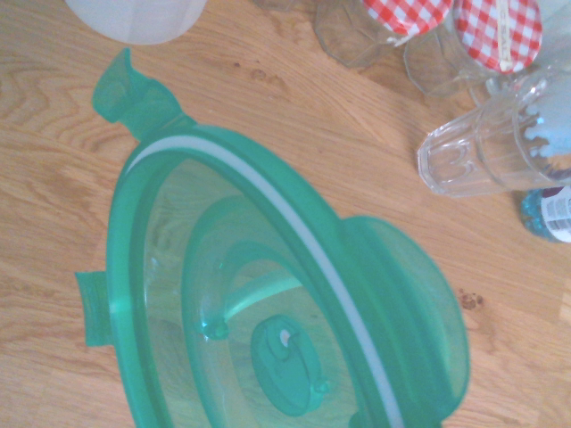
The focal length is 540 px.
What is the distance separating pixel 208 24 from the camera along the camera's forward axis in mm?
449

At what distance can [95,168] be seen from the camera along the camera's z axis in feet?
1.337

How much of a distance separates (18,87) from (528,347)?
0.496 m

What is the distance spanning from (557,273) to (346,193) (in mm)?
238

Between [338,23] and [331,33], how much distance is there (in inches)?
0.67

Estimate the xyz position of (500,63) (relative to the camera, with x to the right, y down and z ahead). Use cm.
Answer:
(17.1, -11.6, 43.5)

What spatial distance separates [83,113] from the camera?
41.0 centimetres

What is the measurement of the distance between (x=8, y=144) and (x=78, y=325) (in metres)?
0.139

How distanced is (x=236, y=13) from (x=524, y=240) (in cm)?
34.3

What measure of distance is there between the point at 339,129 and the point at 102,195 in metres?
0.207

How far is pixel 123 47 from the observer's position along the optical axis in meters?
0.425

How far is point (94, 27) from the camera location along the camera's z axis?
0.415m

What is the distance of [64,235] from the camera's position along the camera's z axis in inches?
15.51

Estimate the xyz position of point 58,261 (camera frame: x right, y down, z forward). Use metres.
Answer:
(-0.163, 0.038, 0.390)

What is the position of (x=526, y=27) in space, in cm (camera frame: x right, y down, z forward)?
(19.4, -14.7, 44.1)

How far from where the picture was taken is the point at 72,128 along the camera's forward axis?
407mm

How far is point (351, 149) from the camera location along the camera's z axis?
479 mm

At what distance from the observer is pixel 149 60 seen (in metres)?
0.431
